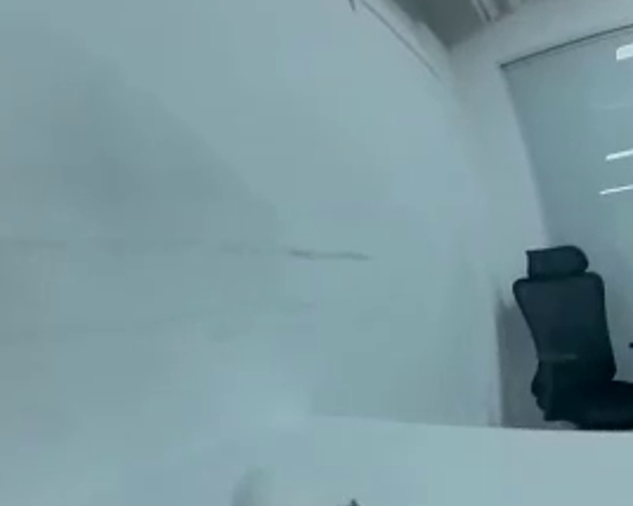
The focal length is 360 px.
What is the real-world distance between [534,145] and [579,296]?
0.882 m

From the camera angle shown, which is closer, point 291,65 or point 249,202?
point 249,202

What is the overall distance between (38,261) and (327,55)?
35.31 inches

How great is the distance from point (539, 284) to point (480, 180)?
0.697 m

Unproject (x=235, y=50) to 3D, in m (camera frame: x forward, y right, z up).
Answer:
(0.686, -0.150, 0.405)

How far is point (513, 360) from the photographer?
1.780m

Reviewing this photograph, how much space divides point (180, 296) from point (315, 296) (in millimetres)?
283

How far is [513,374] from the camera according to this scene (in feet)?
5.783

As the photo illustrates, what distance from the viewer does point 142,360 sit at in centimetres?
39.3

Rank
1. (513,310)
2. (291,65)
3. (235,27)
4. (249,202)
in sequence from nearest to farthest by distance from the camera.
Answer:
(249,202)
(235,27)
(291,65)
(513,310)

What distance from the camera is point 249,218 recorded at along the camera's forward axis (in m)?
0.593

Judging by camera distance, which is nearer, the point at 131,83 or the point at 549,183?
the point at 131,83

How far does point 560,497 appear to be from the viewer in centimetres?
23.6

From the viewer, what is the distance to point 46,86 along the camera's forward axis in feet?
1.272

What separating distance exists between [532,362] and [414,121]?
1361 millimetres

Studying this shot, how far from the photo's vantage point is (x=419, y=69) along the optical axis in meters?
1.622

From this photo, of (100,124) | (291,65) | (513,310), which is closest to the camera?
(100,124)

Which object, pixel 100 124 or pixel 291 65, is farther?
pixel 291 65

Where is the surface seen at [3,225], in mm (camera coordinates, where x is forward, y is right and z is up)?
(312, -333, 49)

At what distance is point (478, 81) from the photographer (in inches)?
83.74

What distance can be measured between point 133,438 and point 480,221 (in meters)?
1.848

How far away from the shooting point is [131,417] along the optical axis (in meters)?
0.359

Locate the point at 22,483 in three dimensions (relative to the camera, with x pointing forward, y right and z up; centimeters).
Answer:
(24.3, -30.6, -22.1)
